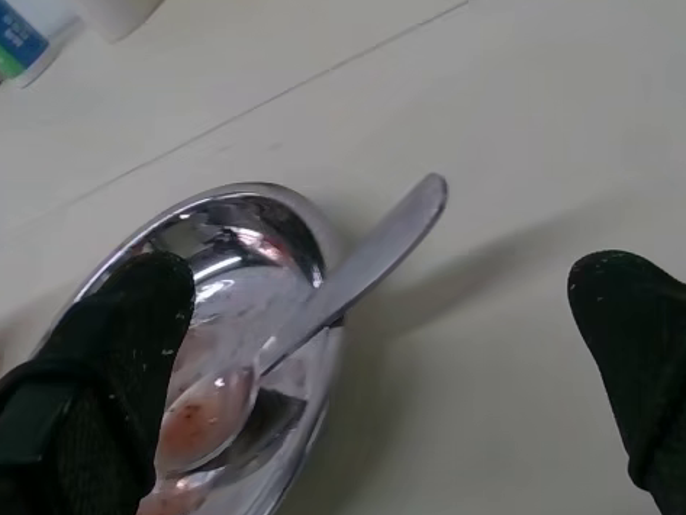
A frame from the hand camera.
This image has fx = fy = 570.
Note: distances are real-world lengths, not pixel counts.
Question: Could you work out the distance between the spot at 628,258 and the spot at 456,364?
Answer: approx. 6.5 cm

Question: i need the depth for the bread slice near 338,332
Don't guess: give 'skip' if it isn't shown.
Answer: skip

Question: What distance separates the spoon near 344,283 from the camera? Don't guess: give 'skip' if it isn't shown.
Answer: approx. 14.6 cm

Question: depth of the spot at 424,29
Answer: approx. 26.3 cm

